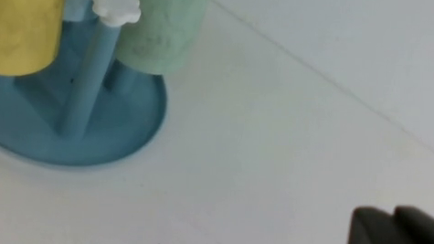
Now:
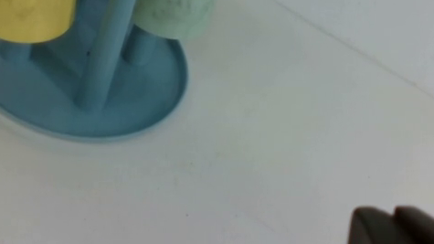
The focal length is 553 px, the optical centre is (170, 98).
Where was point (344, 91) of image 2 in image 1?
[317, 124]
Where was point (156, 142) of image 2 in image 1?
[132, 171]
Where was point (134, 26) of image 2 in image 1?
[116, 60]
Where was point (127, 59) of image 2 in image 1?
[109, 88]
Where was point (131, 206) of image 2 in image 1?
[103, 234]
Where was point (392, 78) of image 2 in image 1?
[365, 112]
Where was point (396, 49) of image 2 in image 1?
[370, 84]
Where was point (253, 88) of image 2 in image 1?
[230, 119]
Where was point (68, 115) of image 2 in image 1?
[49, 143]
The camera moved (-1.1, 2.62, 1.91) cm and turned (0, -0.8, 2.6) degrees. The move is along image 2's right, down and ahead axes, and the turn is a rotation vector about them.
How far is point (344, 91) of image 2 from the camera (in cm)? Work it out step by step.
Same point in image 1: (317, 124)
Lens distortion: small
Corrected for the turn = (317, 124) rotated by (0, 0.8, -2.6) degrees = (326, 117)
Parallax in y = 117 − 91 = 26 px
Pixels from centre = 117 − 98 = 19 px
Depth = (focal length × move down − pixels from centre × move ahead) / parallax = (553 × 2.62 − 19 × 1.91) / 26 = (1448.86 − 36.29) / 26 = 1412.57 / 26 = 54.3 cm
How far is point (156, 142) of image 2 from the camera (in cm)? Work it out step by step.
Same point in image 1: (132, 171)
Lens distortion: small
Corrected for the turn = (132, 171) rotated by (0, 0.8, -2.6) degrees = (143, 172)
Parallax in y = 172 − 142 = 30 px
Pixels from centre = 172 − 98 = 74 px
Depth = (focal length × move down − pixels from centre × move ahead) / parallax = (553 × 2.62 − 74 × 1.91) / 30 = (1448.86 − 141.34) / 30 = 1307.52 / 30 = 43.6 cm
